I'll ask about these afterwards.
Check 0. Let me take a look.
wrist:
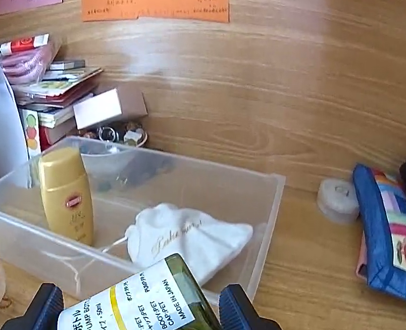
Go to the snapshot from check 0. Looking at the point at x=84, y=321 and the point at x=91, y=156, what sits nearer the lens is the point at x=84, y=321.
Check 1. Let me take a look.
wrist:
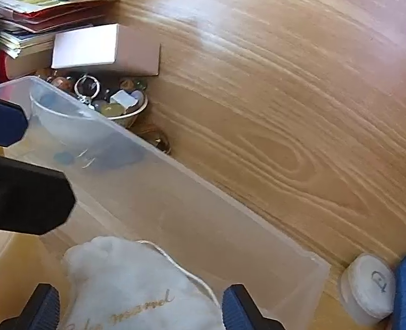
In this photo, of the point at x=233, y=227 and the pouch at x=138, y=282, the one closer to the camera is the pouch at x=138, y=282.
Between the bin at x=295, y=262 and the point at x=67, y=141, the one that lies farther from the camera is the point at x=67, y=141.
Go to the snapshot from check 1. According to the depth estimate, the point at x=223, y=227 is 18.1cm from the camera.
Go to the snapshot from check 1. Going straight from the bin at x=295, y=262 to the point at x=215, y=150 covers 16.3cm.
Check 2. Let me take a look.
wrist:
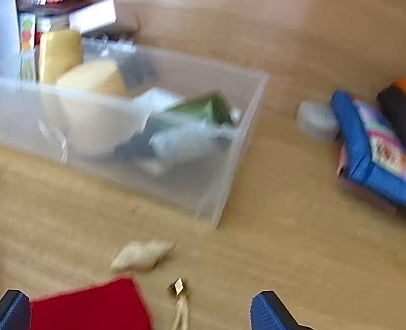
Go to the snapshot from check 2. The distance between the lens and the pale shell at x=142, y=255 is 17.6cm.
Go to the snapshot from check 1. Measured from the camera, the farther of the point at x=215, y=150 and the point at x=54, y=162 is the point at x=215, y=150.
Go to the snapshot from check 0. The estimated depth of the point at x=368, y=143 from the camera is 37.5cm.
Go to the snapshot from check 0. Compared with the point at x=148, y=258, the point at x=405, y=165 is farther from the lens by 9.9cm.
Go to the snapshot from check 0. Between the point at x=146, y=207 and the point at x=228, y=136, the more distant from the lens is the point at x=228, y=136.
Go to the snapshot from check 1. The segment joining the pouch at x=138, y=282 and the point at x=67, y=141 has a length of 14.2cm.
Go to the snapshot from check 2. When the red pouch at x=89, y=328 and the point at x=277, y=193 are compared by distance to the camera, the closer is the red pouch at x=89, y=328.
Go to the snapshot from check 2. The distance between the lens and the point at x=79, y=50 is 25.8cm.
